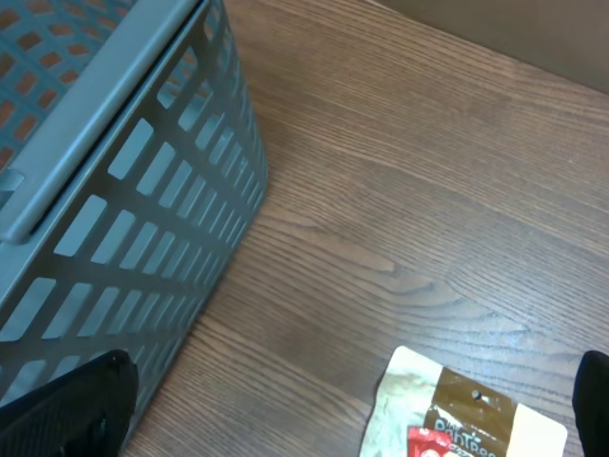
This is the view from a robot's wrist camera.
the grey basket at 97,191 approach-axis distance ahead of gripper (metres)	0.09
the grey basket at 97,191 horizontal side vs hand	left
